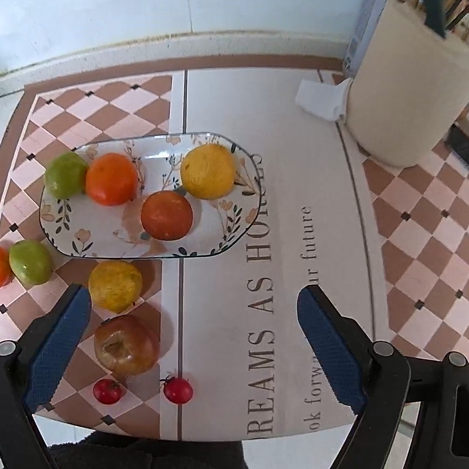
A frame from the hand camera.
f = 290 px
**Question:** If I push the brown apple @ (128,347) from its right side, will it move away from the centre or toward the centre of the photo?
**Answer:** away from the centre

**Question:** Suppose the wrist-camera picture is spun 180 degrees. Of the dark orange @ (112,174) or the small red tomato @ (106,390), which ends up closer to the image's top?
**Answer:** the small red tomato

